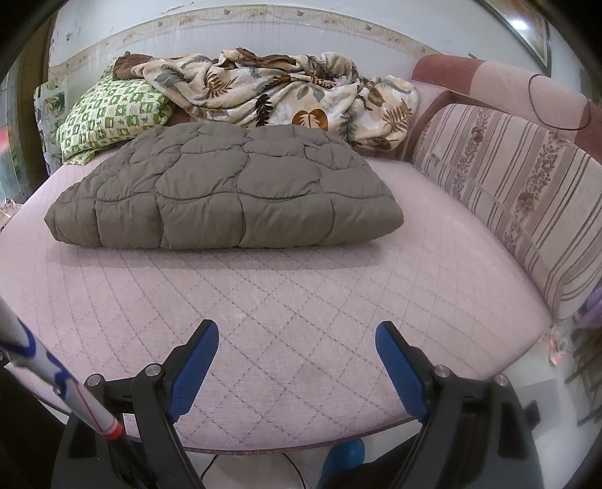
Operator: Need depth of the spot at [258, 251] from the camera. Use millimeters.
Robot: 295 mm.
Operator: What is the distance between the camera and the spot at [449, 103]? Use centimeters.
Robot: 56.9 cm.
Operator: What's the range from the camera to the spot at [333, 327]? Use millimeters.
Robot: 226 mm.
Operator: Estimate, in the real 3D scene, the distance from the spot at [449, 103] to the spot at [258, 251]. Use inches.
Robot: 34.5 in.
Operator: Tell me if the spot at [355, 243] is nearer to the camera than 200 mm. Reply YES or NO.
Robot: NO.
